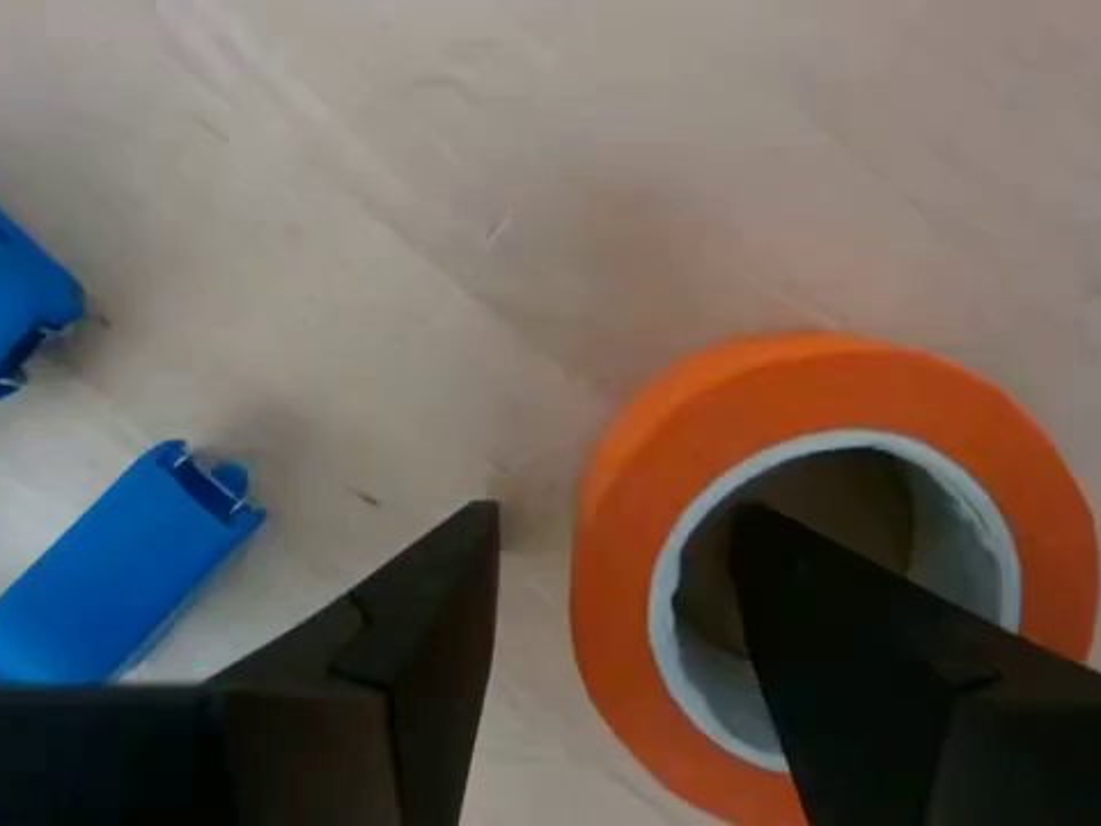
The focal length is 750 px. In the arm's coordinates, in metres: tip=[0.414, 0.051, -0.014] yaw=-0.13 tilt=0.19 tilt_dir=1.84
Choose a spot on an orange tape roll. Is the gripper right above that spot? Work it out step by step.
Orange tape roll: at (771, 400)
Spot straight below the gripper: (627, 539)
Error right in the picture ≈ 0.015 m
Error up in the picture ≈ 0.024 m
Picture right, in the arm's axes = (cos(yaw), sin(yaw)) = (cos(-0.13), sin(-0.13)) = (0.992, -0.130)
Picture up, in the arm's axes = (-sin(yaw), cos(yaw)) = (0.130, 0.992)
Move = error right * picture right + error up * picture up = 0.015 * (0.992, -0.130) + 0.024 * (0.130, 0.992) = (0.018, 0.022) m
New position = tip + move = (0.414, 0.051) + (0.018, 0.022) = (0.432, 0.073) m
Length of the move = sqrt(0.018^2 + 0.022^2) = 0.028 m
Lined up (within 0.02 m)? 0.028 >= 0.02, so no
